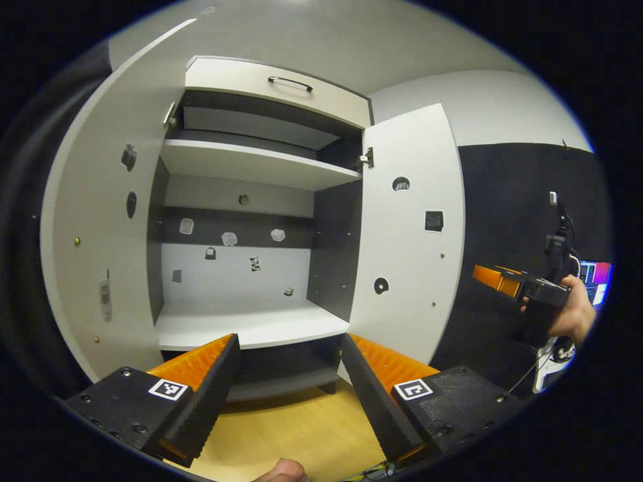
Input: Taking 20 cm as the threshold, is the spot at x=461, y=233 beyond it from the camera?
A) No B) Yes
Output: B)
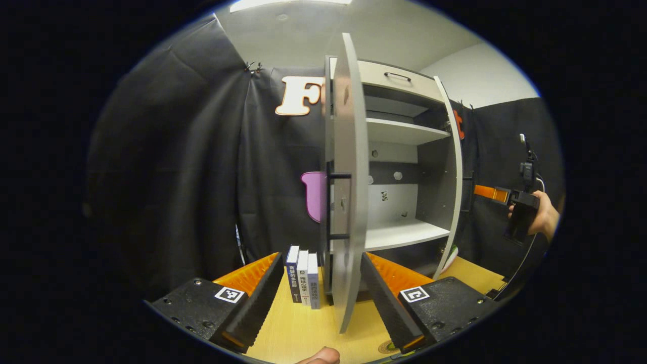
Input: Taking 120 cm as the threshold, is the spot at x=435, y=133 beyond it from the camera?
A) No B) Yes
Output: A)
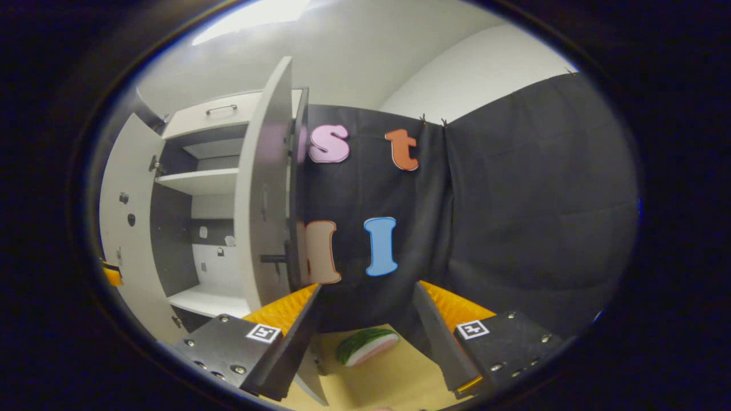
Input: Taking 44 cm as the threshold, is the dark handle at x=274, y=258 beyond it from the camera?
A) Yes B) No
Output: B)
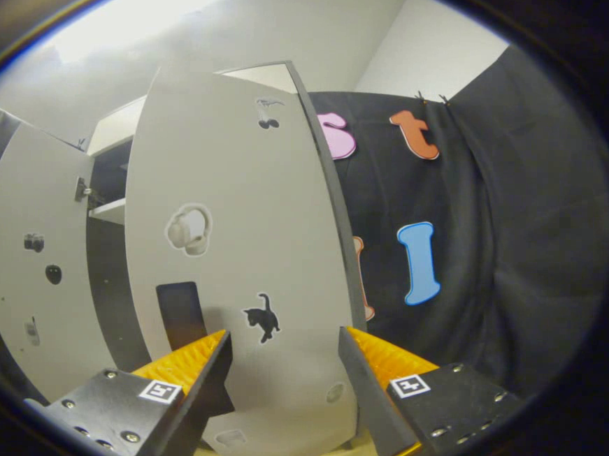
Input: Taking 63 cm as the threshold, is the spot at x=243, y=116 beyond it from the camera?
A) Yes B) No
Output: B)
